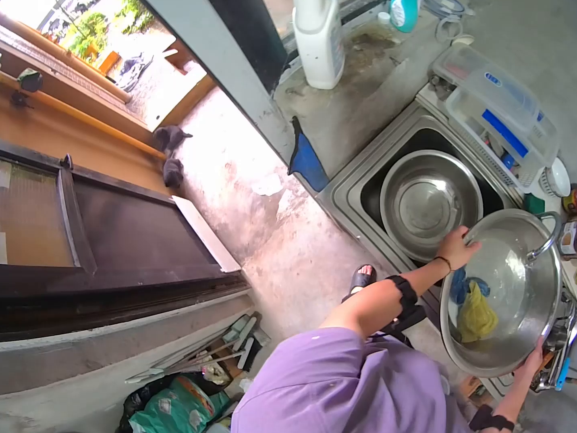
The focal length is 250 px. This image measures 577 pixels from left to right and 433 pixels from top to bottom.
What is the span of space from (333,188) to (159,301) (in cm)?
69.2

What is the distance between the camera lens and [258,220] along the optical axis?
1571 millimetres

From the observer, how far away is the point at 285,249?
145.8cm

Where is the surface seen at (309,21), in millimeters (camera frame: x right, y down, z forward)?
(23, -229, 224)

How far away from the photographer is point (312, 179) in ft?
2.12

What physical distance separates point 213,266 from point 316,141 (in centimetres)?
107.5

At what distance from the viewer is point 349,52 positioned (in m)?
0.36

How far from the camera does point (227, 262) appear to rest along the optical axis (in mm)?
1371

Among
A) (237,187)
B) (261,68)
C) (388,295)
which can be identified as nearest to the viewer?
(261,68)

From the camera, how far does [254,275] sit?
1493mm

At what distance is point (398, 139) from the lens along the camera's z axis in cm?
65.3

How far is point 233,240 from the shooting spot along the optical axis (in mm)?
1592

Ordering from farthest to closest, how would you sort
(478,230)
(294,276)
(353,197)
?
(294,276) > (353,197) > (478,230)

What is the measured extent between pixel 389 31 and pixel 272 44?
0.829 ft

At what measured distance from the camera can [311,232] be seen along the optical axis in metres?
1.43

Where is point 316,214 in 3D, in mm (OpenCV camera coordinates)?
(165, -9, 1466)

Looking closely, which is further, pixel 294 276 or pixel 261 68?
pixel 294 276

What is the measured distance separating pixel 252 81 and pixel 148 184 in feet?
4.54

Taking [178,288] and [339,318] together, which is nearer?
[339,318]

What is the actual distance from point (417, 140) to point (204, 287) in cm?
158.3

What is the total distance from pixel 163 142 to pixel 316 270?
1586 millimetres

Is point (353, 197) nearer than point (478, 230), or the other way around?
point (478, 230)

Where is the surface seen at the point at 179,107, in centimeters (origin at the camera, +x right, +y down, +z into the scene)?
(-94.4, -95.0, 186.7)
